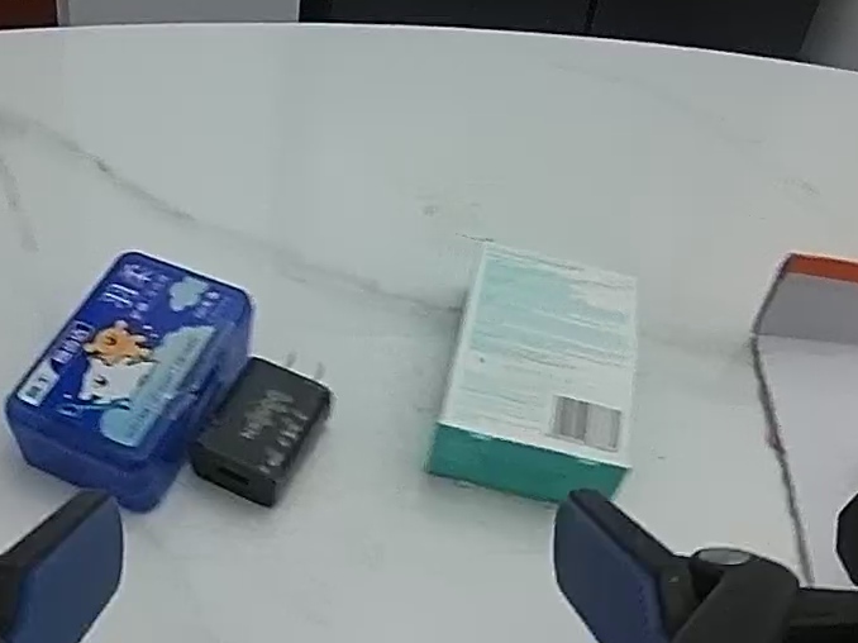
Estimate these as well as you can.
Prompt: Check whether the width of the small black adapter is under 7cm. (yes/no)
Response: yes

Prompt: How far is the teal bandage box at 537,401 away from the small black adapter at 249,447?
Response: 10.2cm

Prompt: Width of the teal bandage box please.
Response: 6.7cm

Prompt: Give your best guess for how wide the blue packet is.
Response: 6.1cm

